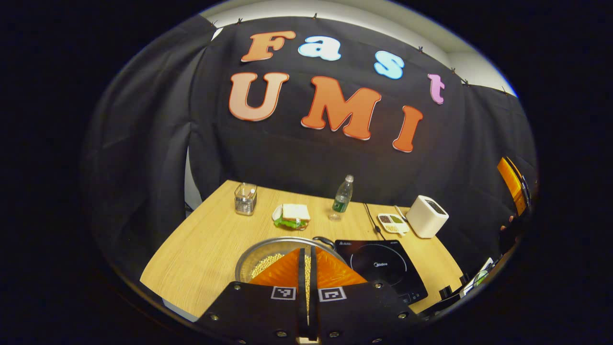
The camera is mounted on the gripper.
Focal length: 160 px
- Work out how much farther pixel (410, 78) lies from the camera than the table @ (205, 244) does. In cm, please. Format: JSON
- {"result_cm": 14.8}
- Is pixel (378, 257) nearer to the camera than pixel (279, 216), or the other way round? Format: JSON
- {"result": "pixel (378, 257)"}
